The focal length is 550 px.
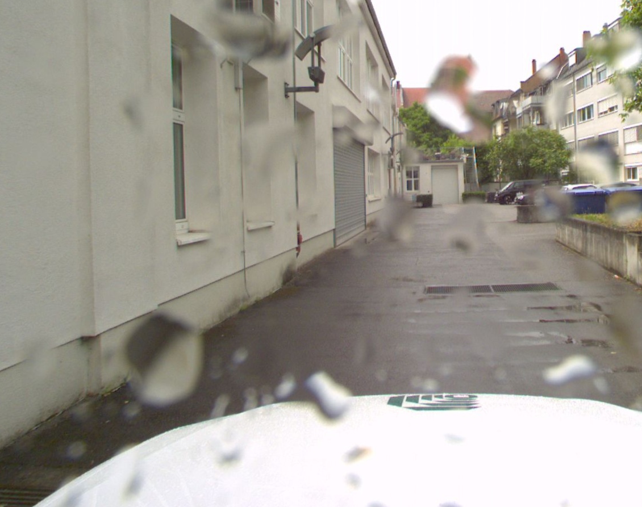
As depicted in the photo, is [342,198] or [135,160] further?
[342,198]

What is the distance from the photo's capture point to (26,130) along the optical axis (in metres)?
3.90

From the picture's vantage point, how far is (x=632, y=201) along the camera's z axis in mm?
13088

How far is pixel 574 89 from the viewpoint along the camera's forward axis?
5111 cm

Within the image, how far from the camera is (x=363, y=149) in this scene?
815 inches

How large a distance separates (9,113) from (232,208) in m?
3.73

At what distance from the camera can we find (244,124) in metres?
8.15

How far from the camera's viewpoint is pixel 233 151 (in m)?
7.32

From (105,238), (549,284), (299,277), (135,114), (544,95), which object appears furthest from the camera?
(544,95)

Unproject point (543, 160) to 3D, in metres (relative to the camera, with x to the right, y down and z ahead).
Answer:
(22.79, -9.27, 52.78)

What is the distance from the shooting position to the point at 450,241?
15896 millimetres

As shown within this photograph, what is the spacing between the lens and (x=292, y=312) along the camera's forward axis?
7.79 m

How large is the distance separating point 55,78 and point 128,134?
0.78 metres

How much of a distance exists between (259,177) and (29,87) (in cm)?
516

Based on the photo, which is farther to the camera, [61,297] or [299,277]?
[299,277]

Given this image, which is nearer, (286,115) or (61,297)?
(61,297)

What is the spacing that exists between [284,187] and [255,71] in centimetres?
215

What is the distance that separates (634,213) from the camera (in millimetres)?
11837

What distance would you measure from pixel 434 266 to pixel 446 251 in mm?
2238

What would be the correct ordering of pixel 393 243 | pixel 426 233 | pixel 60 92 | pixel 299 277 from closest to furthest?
pixel 60 92 → pixel 299 277 → pixel 393 243 → pixel 426 233

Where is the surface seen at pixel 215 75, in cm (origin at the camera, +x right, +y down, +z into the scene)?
(-125, -216, 687)

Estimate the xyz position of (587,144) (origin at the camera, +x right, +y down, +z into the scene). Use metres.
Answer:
(25.81, -10.27, 49.04)

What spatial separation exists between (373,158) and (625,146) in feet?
88.1
